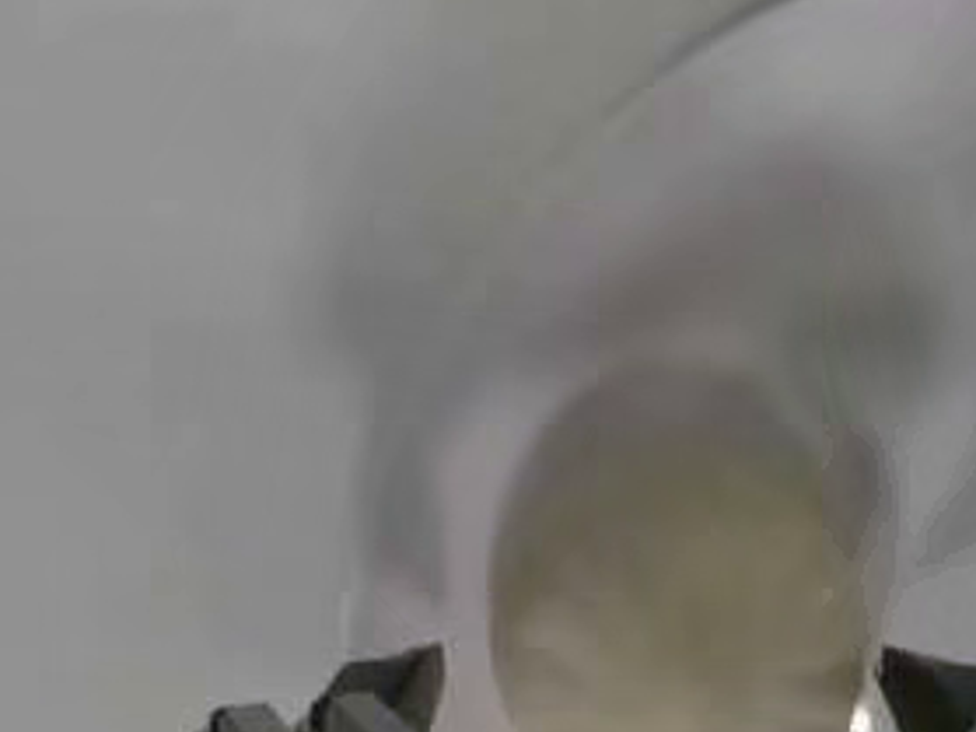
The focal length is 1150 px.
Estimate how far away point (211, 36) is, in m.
0.268
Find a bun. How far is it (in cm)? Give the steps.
Pixel: (687, 590)
Opposite edges: (488, 570), (890, 570)
Size in the image = 890 - 488 = 402 px
Actual size ≈ 9.0 cm
Distance from the camera = focal length · actual size / size in the image = 1150 · 9.0 / 402 = 25.7 cm
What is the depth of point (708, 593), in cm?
24.8
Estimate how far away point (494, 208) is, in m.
0.264
